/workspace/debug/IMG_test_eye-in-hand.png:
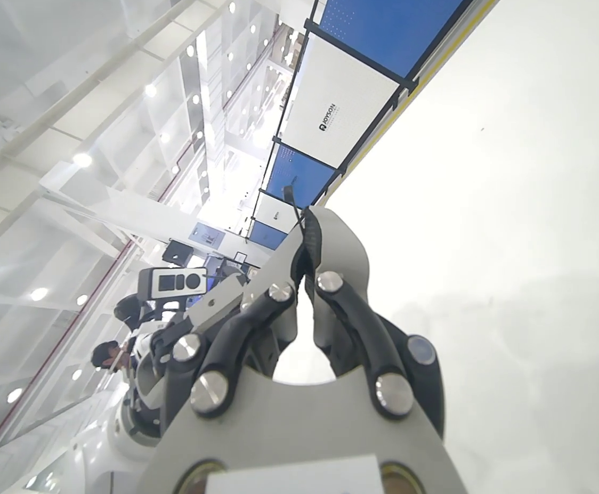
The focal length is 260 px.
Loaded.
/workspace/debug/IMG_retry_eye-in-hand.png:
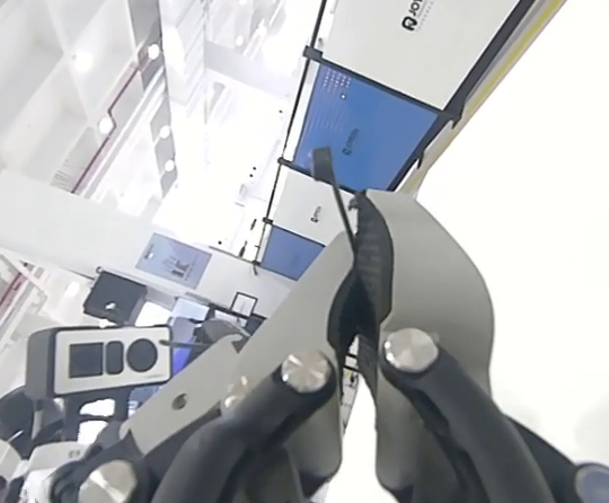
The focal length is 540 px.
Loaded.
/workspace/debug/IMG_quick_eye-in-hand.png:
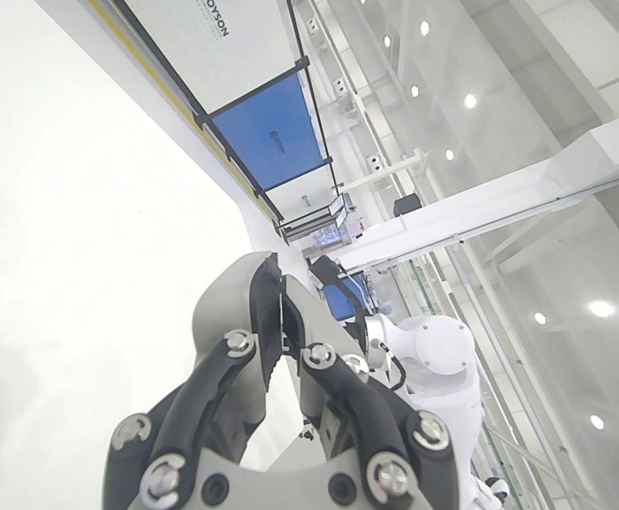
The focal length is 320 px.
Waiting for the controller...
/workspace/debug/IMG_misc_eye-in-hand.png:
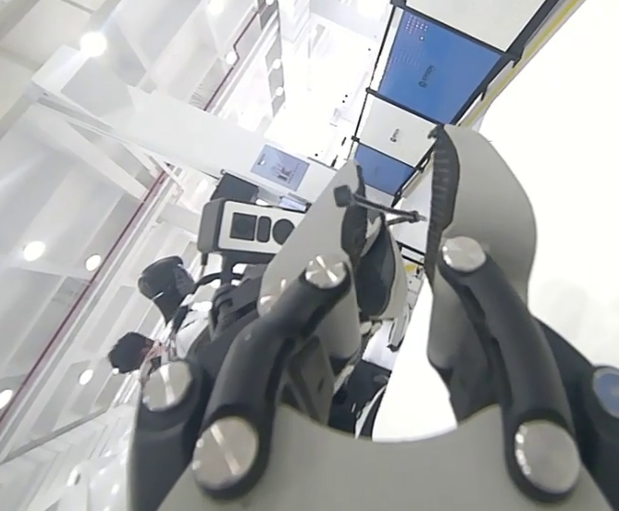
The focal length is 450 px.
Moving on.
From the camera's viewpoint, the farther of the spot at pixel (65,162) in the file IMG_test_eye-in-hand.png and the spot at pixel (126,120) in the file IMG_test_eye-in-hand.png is the spot at pixel (126,120) in the file IMG_test_eye-in-hand.png.
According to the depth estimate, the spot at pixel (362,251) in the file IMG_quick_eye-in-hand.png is 3.8 metres from the camera.
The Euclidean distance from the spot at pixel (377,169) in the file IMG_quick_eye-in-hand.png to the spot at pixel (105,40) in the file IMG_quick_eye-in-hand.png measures 4.2 metres.
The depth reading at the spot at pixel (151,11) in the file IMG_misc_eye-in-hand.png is 5.8 metres.
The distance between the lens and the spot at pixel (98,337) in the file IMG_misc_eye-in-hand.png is 8.1 metres.
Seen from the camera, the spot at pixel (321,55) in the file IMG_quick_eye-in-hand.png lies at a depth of 5.5 metres.
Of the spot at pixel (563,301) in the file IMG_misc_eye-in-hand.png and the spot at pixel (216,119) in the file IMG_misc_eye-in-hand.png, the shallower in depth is the spot at pixel (563,301) in the file IMG_misc_eye-in-hand.png.
